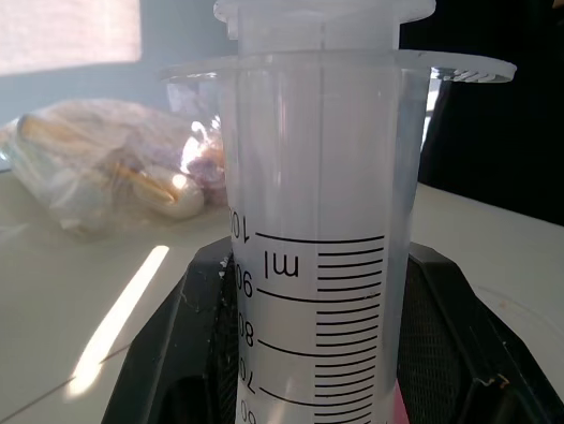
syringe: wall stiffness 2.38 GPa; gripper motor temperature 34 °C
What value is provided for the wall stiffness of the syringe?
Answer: 2.38 GPa
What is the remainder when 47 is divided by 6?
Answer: The remainder is 5.
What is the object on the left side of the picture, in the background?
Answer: A clear plastic bag with items inside
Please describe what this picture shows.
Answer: A large, translucent plastic syringe with black millilitre markings stands upside down between dark gripper fingers above a pale surface, with a filled clear plastic bag in the background.
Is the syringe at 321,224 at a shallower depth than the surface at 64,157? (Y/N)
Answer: Y
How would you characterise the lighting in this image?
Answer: Bright light comes from the left, leaving a strong glare on the pale surface, while the upper right is very dark.
